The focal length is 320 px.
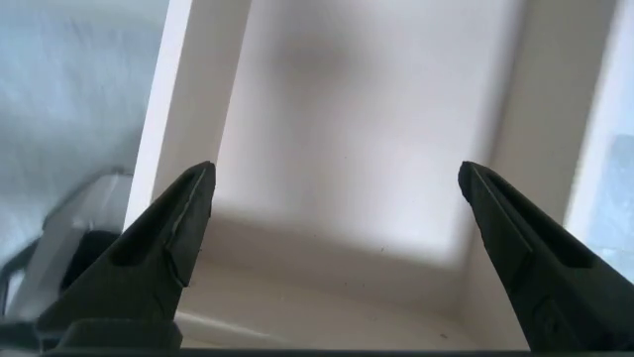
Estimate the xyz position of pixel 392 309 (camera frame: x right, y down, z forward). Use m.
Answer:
(0.090, 0.154, 0.376)

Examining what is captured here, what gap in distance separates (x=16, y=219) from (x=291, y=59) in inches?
36.80

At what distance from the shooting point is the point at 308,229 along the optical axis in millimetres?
396

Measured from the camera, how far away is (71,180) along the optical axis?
2.672ft

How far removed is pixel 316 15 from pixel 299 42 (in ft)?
0.119

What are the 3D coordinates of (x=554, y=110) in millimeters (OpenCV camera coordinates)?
(199, -56, 268)

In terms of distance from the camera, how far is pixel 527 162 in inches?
11.42

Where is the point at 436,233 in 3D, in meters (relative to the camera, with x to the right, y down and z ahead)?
(0.145, 0.067, 0.388)

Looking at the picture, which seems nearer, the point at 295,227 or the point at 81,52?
the point at 295,227

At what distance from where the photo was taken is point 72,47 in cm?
77.2

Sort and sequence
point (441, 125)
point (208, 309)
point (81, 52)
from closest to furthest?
point (208, 309), point (441, 125), point (81, 52)

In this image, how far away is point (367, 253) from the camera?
393mm

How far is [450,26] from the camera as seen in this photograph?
1.188ft

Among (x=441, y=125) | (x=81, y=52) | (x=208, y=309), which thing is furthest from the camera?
(x=81, y=52)

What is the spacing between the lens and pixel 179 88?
0.933 ft

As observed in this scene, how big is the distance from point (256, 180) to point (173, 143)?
0.123 meters

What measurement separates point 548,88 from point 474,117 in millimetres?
99

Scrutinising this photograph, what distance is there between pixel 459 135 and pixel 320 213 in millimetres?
190

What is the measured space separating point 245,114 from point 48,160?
0.716 m

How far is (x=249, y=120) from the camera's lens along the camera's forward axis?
0.397 metres

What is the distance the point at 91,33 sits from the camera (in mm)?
763

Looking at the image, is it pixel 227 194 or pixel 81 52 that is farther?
pixel 81 52

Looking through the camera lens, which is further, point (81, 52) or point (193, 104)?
point (81, 52)
